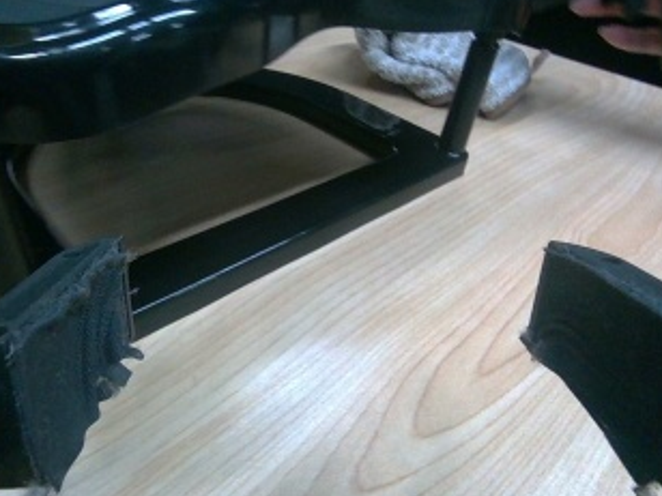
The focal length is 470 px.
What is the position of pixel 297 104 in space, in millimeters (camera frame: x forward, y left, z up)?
(328, 24, 102)

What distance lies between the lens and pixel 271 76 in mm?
348

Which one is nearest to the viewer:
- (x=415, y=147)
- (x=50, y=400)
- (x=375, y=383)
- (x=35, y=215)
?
(x=50, y=400)

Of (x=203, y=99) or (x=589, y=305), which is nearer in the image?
(x=589, y=305)

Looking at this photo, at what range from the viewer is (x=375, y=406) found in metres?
0.16

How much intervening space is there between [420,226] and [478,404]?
10.4 centimetres

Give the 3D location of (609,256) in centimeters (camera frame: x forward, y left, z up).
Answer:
(9.0, -5.0, -0.2)

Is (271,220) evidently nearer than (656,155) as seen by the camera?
Yes

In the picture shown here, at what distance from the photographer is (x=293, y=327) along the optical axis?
0.584ft

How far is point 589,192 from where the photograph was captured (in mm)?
304

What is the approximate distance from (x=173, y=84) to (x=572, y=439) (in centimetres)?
16.3

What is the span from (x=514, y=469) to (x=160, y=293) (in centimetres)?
13.1

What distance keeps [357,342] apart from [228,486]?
0.07 metres

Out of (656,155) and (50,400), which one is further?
(656,155)

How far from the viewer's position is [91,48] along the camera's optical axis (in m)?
0.09

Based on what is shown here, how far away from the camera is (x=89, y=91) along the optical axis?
9.6 centimetres

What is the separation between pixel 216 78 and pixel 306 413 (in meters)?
0.10

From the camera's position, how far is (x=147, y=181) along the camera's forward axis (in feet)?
0.78

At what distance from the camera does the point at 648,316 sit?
73 millimetres

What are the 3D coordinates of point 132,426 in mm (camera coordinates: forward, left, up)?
(136, 61, -54)

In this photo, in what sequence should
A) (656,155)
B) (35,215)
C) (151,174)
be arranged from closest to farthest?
(35,215), (151,174), (656,155)

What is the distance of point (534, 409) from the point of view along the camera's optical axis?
16.7 cm
